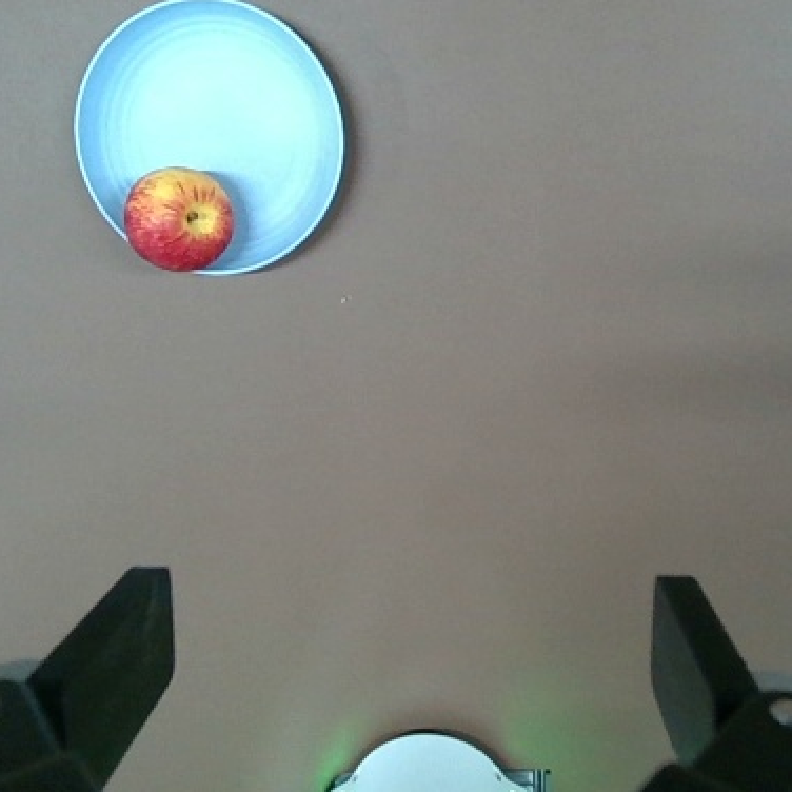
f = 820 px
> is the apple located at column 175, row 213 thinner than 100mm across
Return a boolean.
true
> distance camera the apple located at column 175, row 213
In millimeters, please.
570mm
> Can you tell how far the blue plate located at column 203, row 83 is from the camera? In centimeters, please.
60.1cm
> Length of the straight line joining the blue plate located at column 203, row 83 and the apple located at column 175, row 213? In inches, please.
4.1in
